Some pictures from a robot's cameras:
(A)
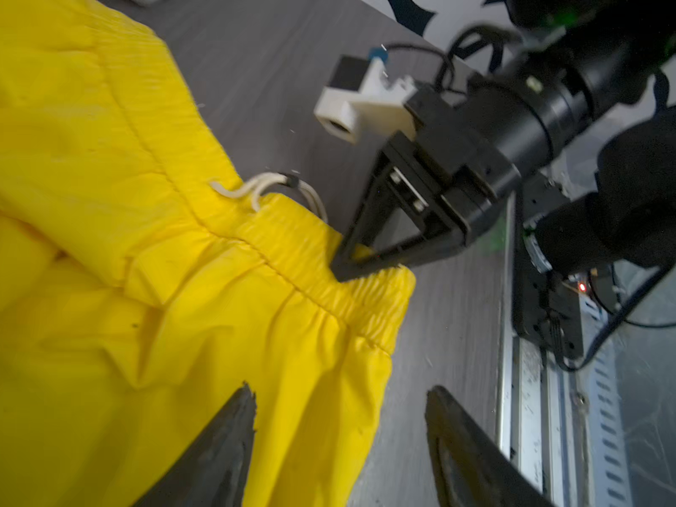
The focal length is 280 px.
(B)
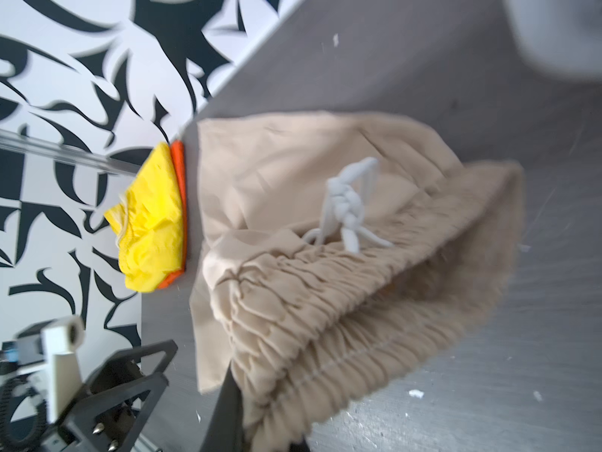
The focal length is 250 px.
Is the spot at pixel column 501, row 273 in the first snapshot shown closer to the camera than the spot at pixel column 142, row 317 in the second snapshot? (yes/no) Yes
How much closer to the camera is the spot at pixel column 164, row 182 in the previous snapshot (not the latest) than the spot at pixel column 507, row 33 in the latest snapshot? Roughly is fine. 46 millimeters
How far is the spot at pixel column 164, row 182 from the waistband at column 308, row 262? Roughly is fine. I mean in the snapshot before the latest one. About 109 millimeters
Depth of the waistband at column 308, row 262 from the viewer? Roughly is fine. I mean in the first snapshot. About 188 millimeters
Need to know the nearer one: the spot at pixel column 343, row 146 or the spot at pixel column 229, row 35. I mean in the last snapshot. The spot at pixel column 343, row 146
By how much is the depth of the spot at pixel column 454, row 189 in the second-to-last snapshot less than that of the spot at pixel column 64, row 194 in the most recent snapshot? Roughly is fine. 504 millimeters
